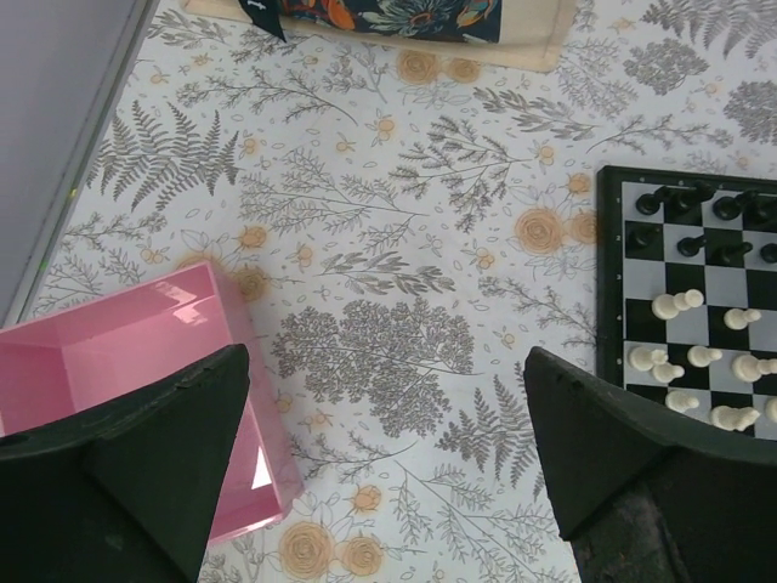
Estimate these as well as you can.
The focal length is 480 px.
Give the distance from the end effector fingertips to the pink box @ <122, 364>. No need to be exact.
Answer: Close to 12 inches.
